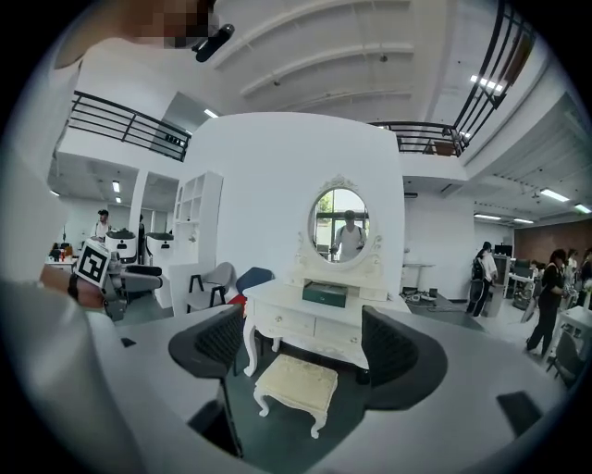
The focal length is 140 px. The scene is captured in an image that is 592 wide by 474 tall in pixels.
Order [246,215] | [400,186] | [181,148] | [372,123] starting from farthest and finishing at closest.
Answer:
[181,148] → [372,123] → [246,215] → [400,186]

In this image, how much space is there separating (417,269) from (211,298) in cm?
390.7

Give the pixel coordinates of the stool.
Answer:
[296,387]

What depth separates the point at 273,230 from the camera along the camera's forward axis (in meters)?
1.241

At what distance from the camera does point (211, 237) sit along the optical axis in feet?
5.161

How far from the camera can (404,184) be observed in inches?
91.99

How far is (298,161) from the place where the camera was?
115.9cm

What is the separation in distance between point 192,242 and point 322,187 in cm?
173.2

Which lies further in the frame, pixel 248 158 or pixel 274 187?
pixel 248 158

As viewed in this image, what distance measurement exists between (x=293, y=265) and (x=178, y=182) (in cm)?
331.3

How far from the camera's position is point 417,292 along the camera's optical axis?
98.44 inches

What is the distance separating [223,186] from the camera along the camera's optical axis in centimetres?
163.0

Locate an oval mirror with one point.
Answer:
(337, 225)

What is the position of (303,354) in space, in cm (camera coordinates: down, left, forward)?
(108.1, -5.1, 107.0)

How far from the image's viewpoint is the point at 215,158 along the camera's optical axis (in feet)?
5.926

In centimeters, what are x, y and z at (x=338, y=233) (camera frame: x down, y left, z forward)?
(-2.8, -29.5, 101.3)

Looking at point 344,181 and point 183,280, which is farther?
point 183,280

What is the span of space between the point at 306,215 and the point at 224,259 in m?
1.148

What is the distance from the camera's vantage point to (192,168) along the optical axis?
2.146m
